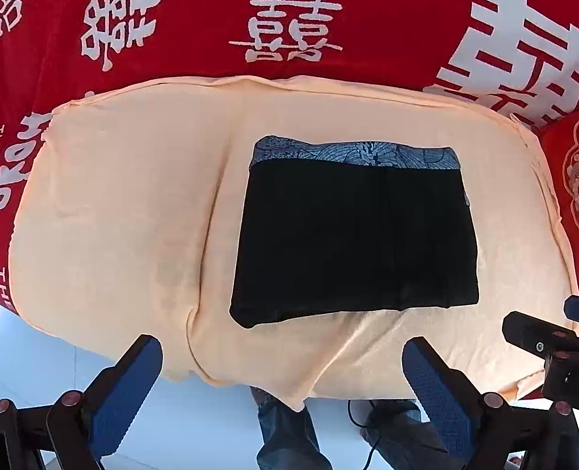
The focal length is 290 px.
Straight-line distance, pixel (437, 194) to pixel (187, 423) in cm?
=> 92.7 centimetres.
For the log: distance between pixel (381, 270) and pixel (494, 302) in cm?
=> 21.6 centimetres.
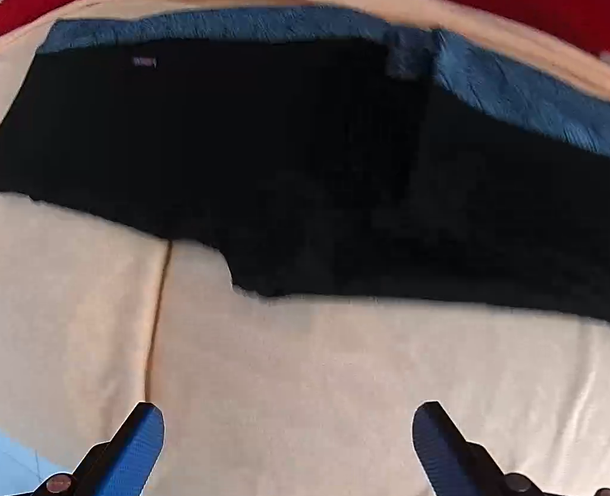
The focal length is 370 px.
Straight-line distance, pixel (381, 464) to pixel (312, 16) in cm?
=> 31.7 centimetres.
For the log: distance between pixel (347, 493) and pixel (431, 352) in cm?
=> 11.5 centimetres.
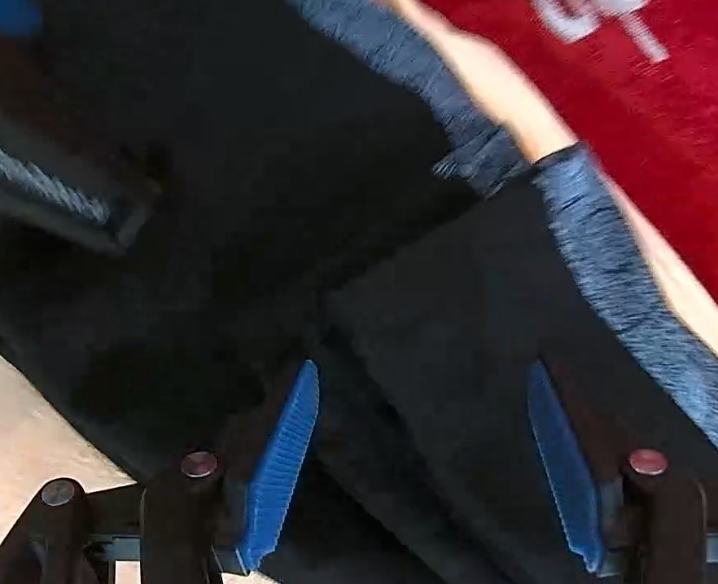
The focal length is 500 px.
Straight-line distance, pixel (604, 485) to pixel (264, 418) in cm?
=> 6.5 centimetres.
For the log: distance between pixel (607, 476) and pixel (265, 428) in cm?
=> 6.3 centimetres.
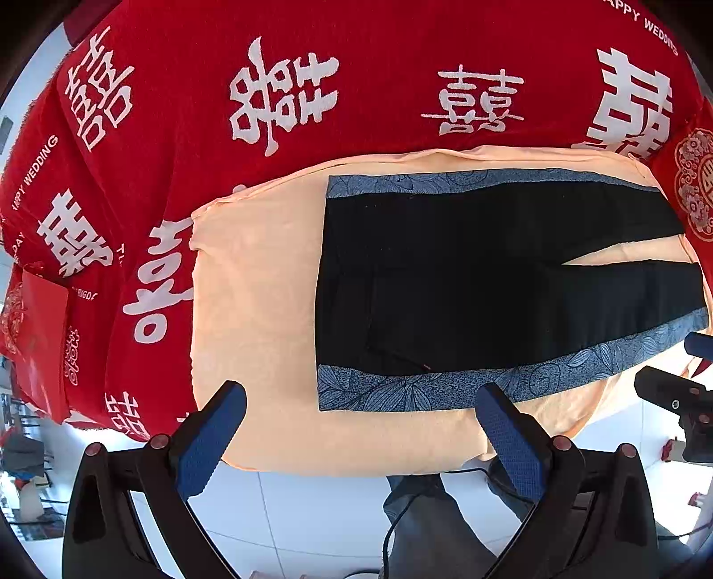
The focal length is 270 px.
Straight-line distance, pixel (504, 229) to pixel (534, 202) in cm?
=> 9.2 centimetres.
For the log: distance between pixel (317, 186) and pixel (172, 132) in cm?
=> 30.1 centimetres.
